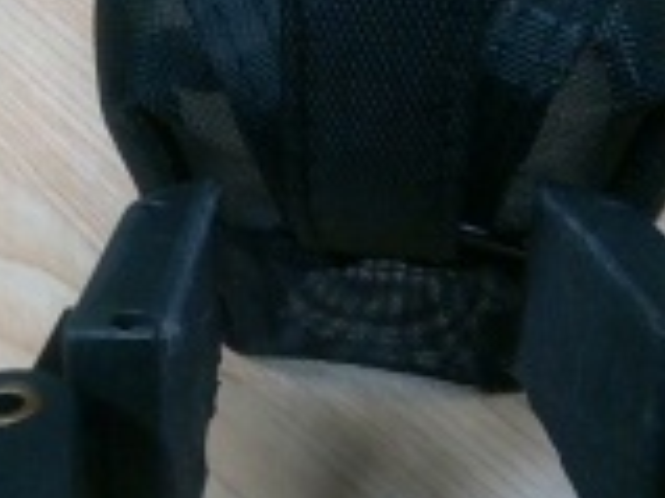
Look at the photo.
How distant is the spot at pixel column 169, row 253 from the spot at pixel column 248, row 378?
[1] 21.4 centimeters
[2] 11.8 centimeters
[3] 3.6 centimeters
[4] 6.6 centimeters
4

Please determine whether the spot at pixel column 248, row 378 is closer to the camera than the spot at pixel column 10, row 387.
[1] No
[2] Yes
1

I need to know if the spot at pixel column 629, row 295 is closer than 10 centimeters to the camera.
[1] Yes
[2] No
1

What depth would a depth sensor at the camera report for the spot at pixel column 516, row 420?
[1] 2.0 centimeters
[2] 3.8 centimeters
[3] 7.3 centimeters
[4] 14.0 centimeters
4

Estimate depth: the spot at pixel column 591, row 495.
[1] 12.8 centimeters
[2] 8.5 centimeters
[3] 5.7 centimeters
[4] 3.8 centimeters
2

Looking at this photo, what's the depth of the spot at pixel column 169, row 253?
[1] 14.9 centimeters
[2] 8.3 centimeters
2

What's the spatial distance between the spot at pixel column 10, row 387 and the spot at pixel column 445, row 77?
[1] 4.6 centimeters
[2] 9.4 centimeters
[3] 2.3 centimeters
1

